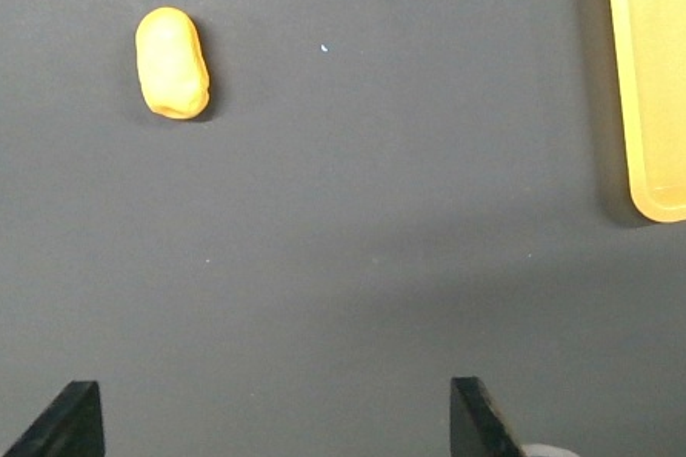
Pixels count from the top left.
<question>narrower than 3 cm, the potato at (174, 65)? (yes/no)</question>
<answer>No.</answer>
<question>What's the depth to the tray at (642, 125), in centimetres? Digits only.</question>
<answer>54.0</answer>
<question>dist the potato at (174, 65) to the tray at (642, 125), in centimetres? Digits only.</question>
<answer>41.9</answer>
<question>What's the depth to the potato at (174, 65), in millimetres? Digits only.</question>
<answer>489</answer>
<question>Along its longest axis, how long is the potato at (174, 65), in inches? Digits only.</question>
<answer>3.6</answer>
